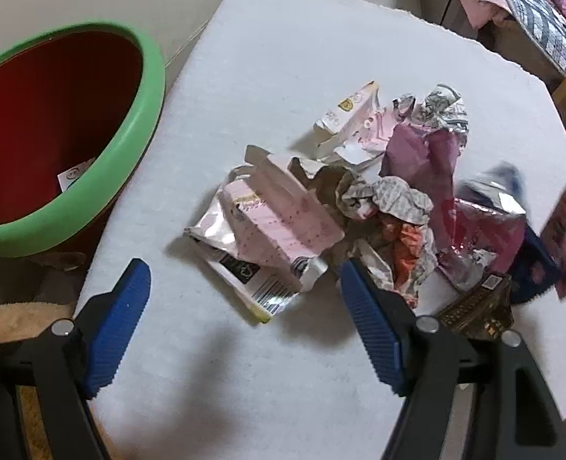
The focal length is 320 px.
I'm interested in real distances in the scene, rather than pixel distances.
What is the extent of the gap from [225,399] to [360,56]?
1.056 feet

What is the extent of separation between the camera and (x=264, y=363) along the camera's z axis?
6.81 inches

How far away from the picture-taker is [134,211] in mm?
191

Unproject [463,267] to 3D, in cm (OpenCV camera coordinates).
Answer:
(13.2, 3.2, 20.3)

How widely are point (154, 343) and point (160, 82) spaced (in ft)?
0.58

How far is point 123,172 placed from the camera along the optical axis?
0.18 meters

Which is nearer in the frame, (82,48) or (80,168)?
(82,48)

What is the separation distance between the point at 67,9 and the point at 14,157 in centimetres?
27.0

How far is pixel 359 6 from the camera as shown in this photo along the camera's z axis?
32.2cm

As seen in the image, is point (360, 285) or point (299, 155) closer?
point (360, 285)

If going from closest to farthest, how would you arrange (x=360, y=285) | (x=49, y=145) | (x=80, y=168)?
(x=360, y=285) < (x=49, y=145) < (x=80, y=168)

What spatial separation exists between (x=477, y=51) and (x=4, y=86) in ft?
2.03

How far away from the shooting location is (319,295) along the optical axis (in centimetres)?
19.3

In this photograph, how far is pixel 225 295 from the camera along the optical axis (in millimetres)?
183

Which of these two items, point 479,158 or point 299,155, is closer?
point 299,155

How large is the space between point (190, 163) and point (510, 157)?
12.68 inches

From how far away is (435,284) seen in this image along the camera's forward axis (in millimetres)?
207

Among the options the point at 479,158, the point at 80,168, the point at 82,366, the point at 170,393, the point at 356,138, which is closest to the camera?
the point at 82,366

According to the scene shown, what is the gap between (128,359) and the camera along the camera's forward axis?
159 mm

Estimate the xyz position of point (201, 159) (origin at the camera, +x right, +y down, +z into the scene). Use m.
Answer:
(-0.057, -0.049, 0.213)

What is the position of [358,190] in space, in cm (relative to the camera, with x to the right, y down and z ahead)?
(3.8, -1.9, 15.3)

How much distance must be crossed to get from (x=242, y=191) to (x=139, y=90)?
10.4 centimetres

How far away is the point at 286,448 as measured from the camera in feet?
0.51
